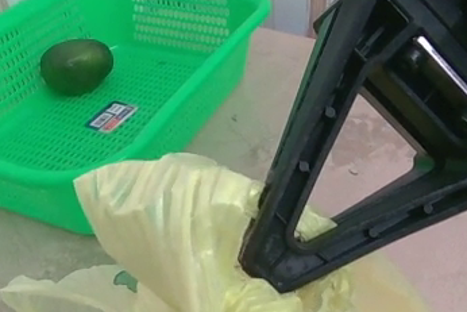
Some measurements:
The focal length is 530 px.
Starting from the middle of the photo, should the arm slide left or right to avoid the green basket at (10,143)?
Right.
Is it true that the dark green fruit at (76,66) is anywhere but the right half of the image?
Yes.
